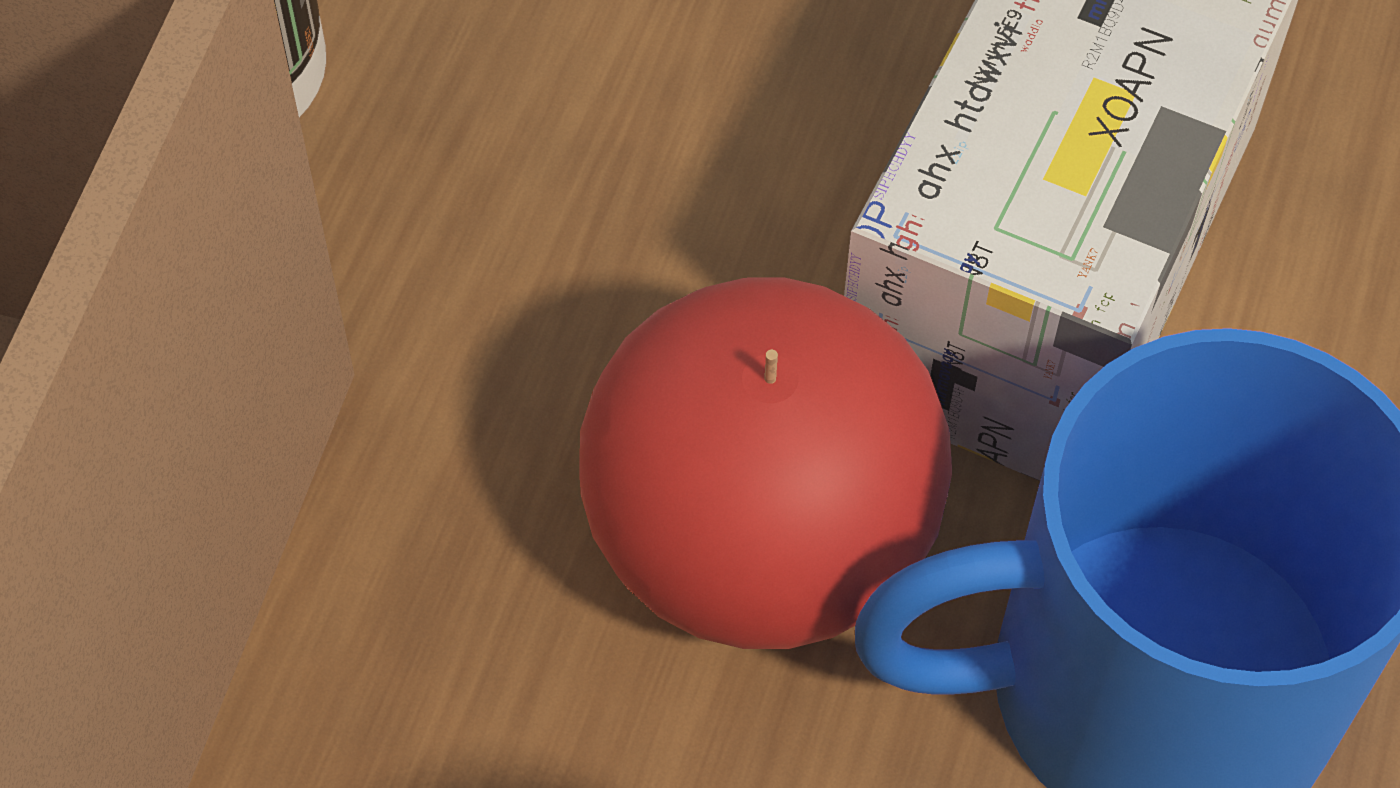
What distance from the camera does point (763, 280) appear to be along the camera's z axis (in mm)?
589

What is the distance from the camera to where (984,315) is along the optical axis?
23.09 inches

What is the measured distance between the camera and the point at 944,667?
1.914 feet

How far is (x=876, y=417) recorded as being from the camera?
564 mm

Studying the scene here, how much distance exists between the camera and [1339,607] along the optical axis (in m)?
0.599

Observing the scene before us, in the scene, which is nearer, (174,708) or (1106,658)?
(1106,658)

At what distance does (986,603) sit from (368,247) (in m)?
0.181

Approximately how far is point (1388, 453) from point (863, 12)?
0.218 meters

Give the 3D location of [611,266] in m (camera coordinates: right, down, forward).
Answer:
(-0.022, -0.032, 0.666)

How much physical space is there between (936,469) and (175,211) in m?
0.179

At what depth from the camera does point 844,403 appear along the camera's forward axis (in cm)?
56.2

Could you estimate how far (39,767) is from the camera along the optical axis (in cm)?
49.7

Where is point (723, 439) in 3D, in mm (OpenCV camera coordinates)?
(5, 10, 557)

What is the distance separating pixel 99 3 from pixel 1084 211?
21.7cm

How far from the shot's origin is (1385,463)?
0.551 meters

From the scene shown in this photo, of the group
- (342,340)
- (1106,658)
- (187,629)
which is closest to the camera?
(1106,658)

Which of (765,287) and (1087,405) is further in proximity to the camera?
(765,287)
